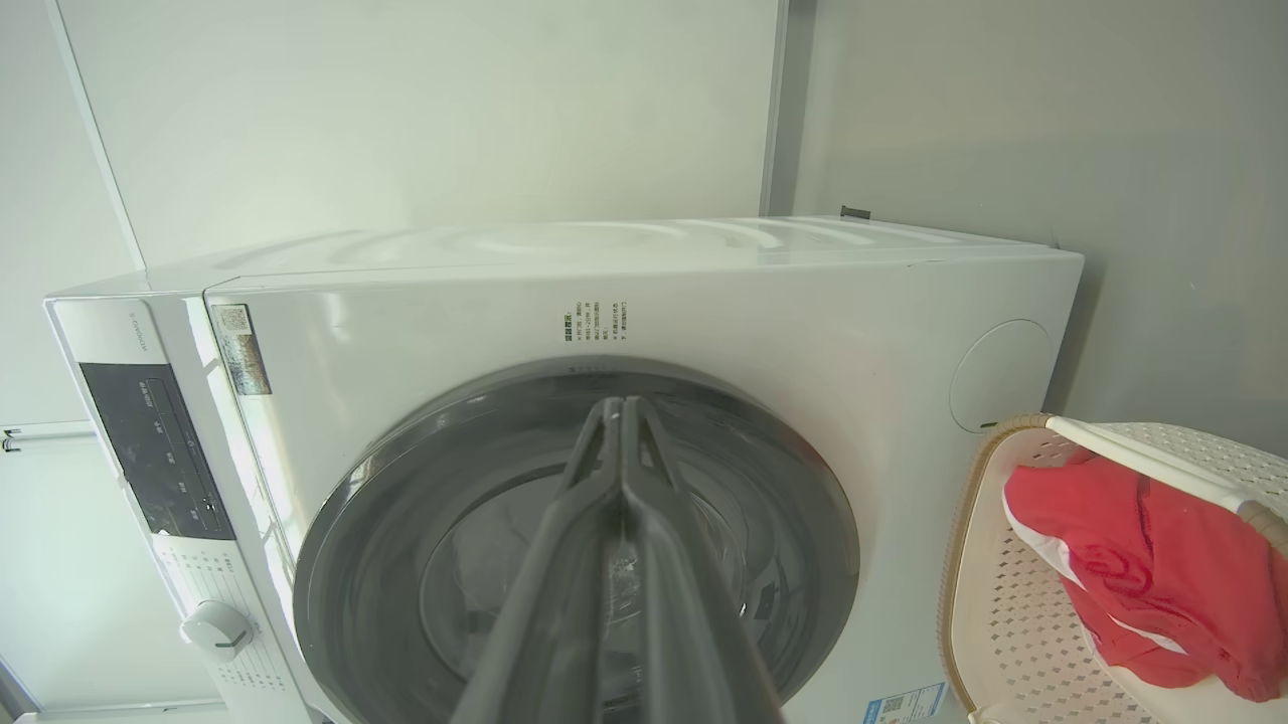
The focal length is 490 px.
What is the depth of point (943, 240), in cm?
53.2
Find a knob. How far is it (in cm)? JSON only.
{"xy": [215, 632], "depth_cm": 46.4}
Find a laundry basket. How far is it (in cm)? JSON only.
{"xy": [971, 603], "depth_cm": 46.1}
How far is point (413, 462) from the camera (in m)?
0.391
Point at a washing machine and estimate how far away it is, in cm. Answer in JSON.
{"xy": [645, 292], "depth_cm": 38.9}
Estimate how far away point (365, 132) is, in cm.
82.1
